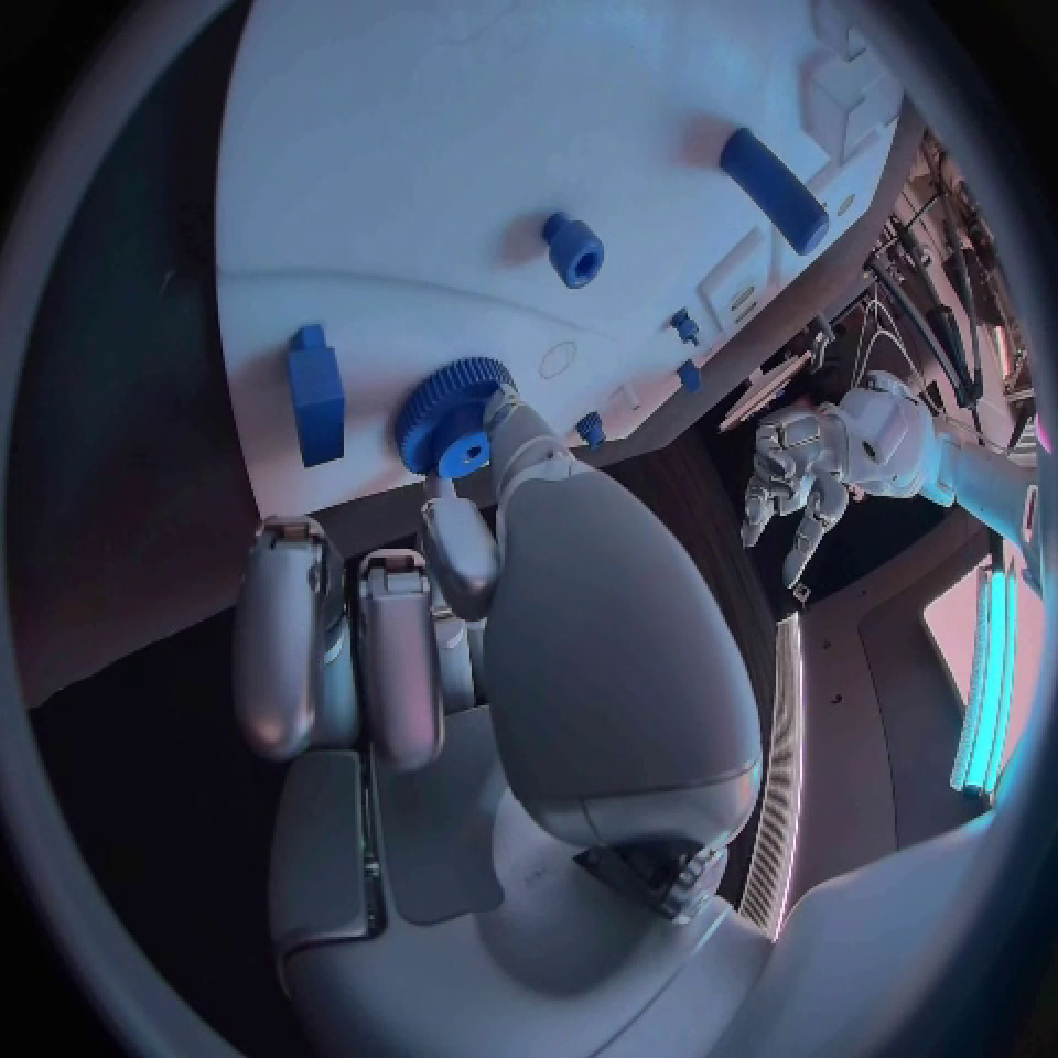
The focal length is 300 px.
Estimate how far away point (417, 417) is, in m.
0.11
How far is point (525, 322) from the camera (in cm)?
11.1
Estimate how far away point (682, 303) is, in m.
0.15
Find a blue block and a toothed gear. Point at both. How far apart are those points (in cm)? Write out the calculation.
Blue block: at (316, 395), depth: about 5.7 cm
Toothed gear: at (452, 417), depth: about 11.9 cm
Offset in the image plane: about 2.3 cm
Depth offset = 11.9 - 5.7 = 6.2 cm
Total distance = sqrt(offset in the image plane^2 + depth offset^2) = sqrt(2.3^2 + 6.2^2) = 6.6 cm
